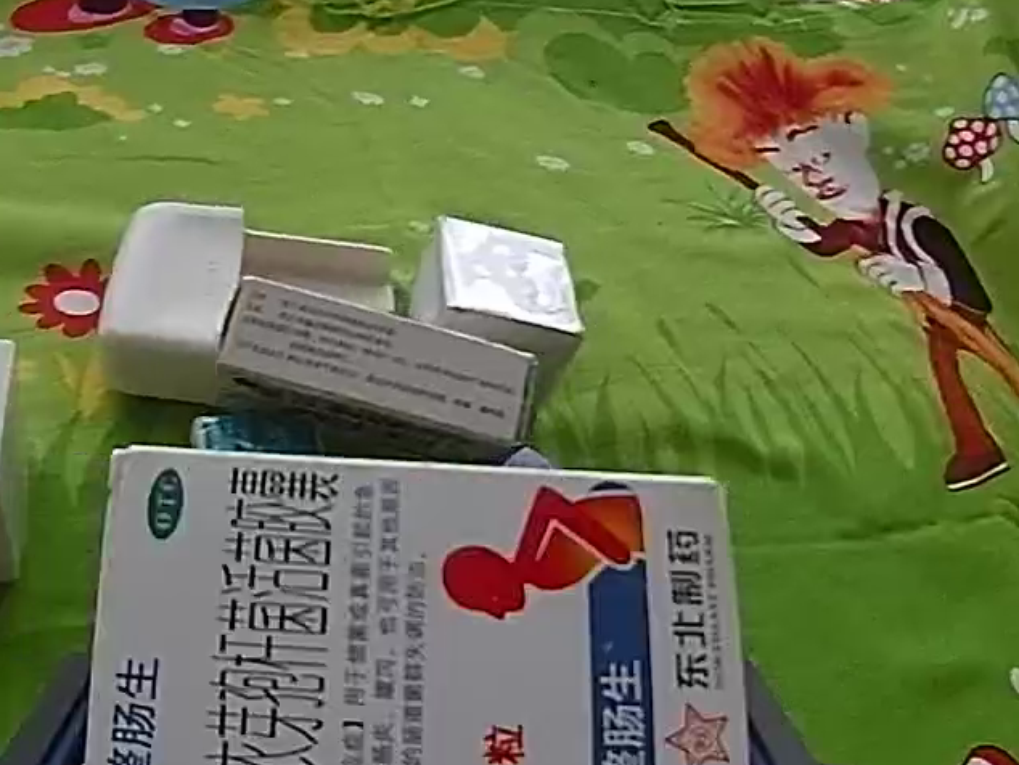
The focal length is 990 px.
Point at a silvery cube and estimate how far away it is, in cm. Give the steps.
Pixel: (503, 283)
Edge pixels: (429, 244), (580, 340)
Span in the image = √((580 - 429)² + (340 - 244)²) = 179 px
Real span ≈ 5.0 cm
Depth = focal length × real span / span in the image = 990 × 5.0 / 179 = 27.7 cm
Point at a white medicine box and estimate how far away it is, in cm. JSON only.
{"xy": [415, 650], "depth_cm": 9.3}
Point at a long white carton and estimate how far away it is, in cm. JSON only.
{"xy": [375, 368], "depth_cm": 22.6}
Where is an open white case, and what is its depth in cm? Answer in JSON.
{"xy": [174, 304], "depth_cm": 25.8}
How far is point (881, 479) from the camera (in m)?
0.305
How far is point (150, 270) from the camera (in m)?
0.263
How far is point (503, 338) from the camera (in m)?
0.264
